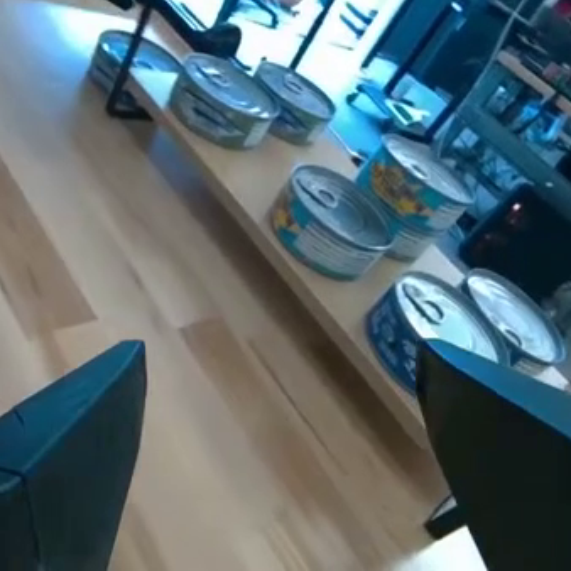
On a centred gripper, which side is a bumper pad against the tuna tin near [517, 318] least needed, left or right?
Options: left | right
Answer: left
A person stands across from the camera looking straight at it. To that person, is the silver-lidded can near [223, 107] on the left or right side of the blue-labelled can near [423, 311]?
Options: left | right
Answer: right
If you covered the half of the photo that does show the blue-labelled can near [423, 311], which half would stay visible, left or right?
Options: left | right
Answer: left
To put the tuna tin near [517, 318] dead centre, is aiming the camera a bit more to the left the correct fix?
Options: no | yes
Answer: no
